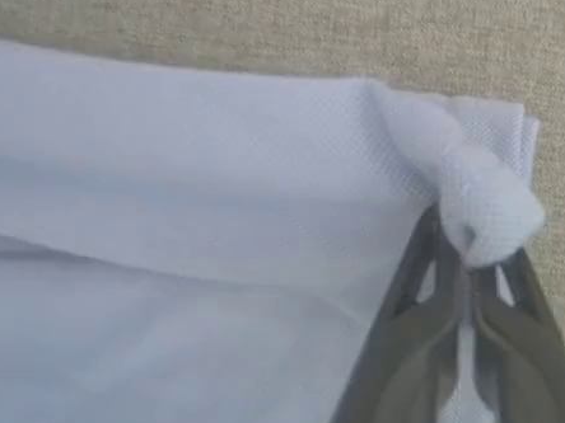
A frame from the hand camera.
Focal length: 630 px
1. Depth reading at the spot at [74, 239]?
approx. 6.4 inches
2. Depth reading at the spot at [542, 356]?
approx. 2.8 inches
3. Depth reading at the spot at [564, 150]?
approx. 5.6 inches
